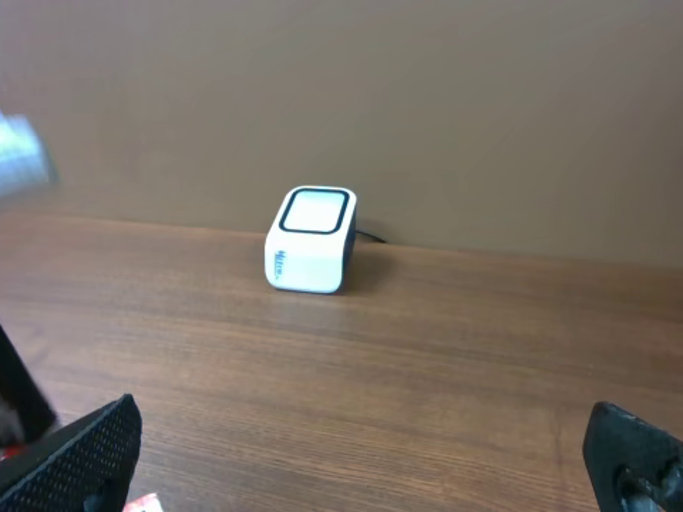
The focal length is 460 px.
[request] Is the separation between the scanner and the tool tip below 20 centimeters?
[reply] no
